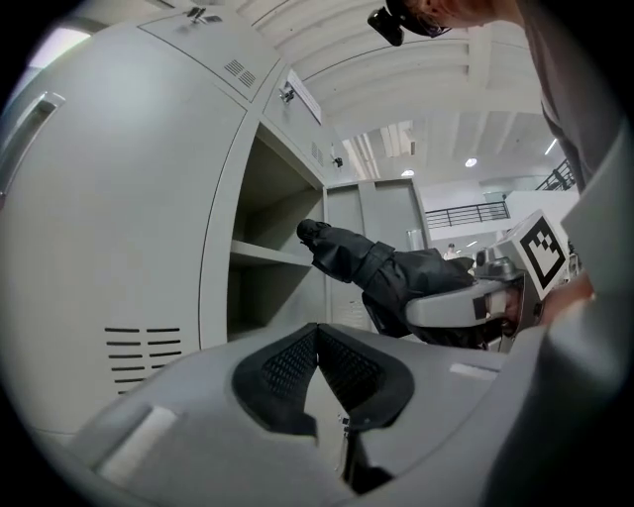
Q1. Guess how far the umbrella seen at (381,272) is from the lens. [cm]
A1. It's 15.2cm away.

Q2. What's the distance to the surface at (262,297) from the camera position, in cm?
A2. Approximately 48.9cm.

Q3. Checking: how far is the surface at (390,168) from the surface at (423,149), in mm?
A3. It's about 1221mm.

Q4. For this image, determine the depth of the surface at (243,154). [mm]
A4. 180mm from the camera.

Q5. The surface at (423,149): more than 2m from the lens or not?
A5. Yes.

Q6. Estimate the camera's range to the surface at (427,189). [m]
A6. 4.383m or so.

